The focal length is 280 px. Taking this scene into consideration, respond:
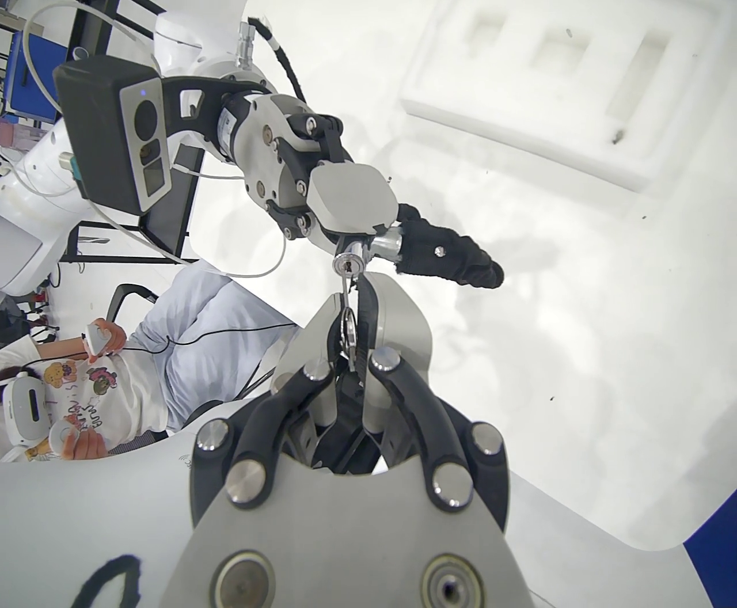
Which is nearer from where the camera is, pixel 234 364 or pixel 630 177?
pixel 630 177

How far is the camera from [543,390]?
33.3 centimetres

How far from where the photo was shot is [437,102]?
33.3 cm

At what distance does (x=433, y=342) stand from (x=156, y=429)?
80.9 cm

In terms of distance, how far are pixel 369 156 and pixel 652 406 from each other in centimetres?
48.6

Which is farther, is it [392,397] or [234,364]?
[234,364]

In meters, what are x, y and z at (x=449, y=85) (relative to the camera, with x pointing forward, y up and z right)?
(0.328, 0.260, 0.111)

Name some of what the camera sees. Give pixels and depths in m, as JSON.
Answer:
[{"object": "key", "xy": [349, 331], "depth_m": 0.110}, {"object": "keyhole", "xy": [348, 265], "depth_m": 0.148}, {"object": "black sleeve", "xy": [448, 257], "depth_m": 0.172}]

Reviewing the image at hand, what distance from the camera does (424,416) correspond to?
0.070 meters

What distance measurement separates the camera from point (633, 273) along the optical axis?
283 mm

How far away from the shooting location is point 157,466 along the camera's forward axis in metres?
0.317

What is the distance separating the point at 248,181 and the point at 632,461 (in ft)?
1.639

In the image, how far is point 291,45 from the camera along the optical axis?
1.570 ft

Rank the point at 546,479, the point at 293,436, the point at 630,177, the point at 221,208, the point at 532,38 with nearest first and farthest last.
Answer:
the point at 293,436 < the point at 630,177 < the point at 532,38 < the point at 546,479 < the point at 221,208

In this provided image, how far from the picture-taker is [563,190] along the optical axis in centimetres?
31.0

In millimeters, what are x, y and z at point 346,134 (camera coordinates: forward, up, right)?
(442, 261, -23)

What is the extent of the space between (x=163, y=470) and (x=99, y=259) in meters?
0.902

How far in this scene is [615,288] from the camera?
11.50 inches
